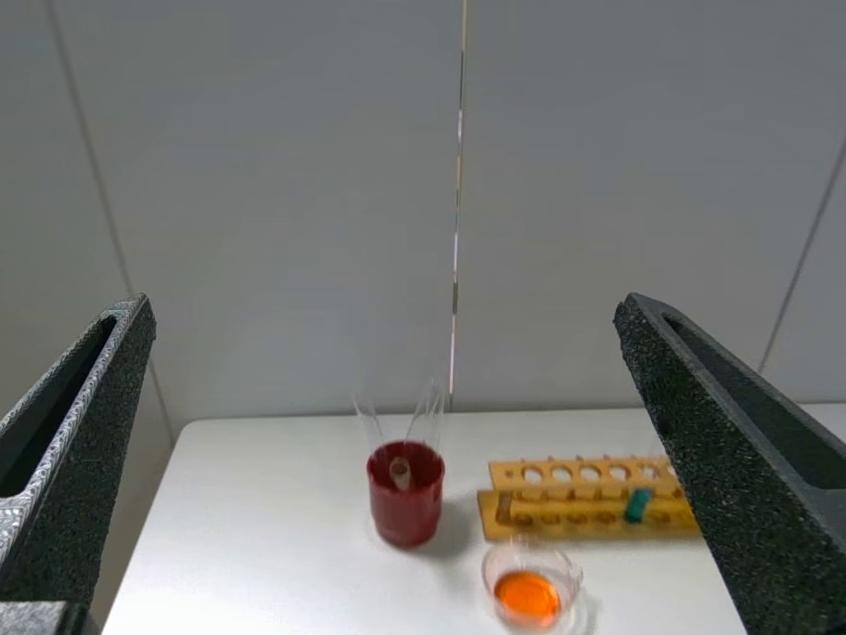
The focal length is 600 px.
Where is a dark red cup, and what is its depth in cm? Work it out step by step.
Pixel: (407, 511)
Edges: (405, 441), (405, 547)
Apparent size = 547 - 441 = 106 px
Physical size ~ 11.2 cm
Distance = focal length * physical size / apparent size = 600 * 11.2 / 106 = 63.4 cm
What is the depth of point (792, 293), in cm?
71.9
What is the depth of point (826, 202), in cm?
65.7
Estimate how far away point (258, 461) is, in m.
0.77
